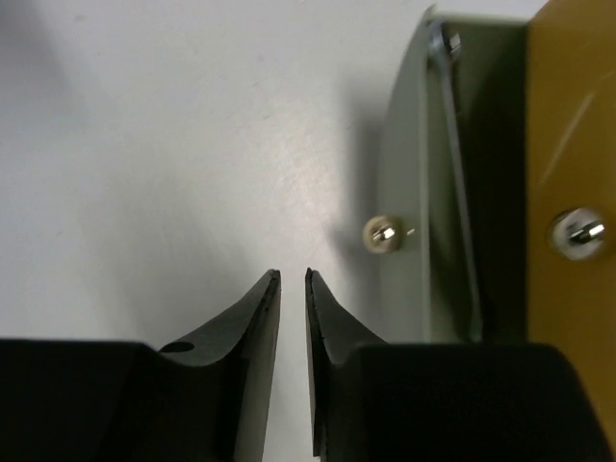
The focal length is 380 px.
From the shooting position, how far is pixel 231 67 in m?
0.261

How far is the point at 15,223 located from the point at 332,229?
210 millimetres

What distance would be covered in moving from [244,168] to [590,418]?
0.248 metres

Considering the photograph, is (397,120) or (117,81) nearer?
(397,120)

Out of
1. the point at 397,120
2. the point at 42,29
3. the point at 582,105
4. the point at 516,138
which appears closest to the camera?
the point at 582,105

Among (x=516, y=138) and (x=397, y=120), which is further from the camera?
(x=397, y=120)

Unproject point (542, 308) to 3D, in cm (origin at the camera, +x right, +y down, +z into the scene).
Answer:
(10.7, 3.3, 17.1)

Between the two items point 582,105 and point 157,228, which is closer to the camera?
point 582,105

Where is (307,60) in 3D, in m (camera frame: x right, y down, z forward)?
(-0.001, -0.126, 0.267)

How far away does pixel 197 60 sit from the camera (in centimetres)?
25.8

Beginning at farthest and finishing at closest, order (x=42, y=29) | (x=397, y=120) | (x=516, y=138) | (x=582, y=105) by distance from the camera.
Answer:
1. (x=42, y=29)
2. (x=397, y=120)
3. (x=516, y=138)
4. (x=582, y=105)

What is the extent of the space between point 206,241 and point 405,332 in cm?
14.3

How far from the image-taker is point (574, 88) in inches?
6.12

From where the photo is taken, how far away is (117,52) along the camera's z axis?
252 mm

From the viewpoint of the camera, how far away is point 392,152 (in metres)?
0.218

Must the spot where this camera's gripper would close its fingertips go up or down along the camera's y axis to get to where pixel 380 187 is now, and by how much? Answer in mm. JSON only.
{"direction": "up", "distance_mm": 48}

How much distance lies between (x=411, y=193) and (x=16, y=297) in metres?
0.255

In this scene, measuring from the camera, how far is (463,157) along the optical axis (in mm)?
183

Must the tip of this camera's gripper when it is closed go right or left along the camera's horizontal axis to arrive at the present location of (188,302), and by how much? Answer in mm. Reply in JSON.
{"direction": "left", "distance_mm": 76}

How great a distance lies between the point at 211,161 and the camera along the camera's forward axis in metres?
0.259

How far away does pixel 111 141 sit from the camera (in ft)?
0.823

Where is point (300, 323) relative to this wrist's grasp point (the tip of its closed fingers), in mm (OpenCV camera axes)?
(1, 45, 116)

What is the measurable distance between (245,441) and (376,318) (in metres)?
0.206

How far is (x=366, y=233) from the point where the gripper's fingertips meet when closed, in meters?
0.078

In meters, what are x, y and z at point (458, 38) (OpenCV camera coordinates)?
(0.073, -0.096, 0.181)

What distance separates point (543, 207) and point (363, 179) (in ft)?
0.411

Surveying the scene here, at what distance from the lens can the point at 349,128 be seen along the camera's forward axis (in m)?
0.270
